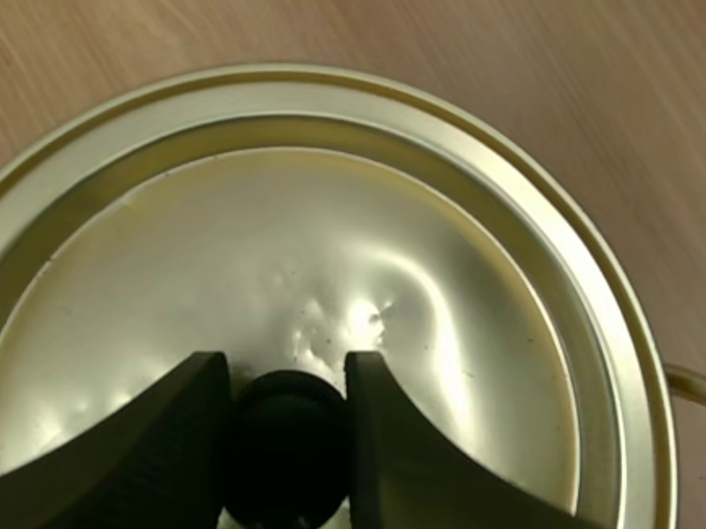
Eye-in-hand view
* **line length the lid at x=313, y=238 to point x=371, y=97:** 4cm
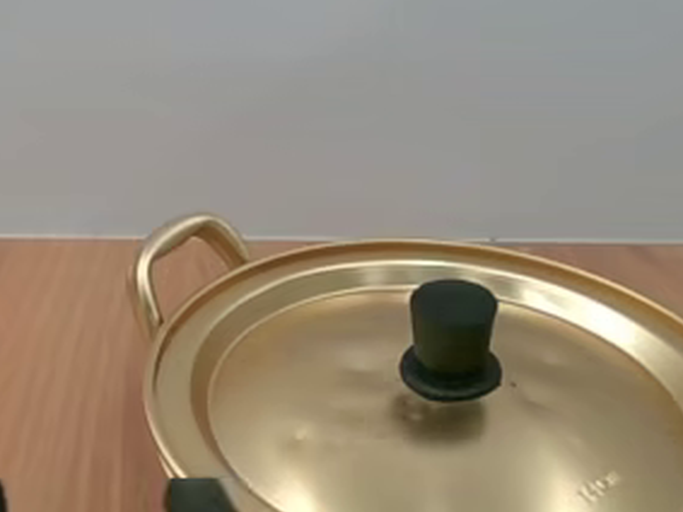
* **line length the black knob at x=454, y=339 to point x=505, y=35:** 25cm
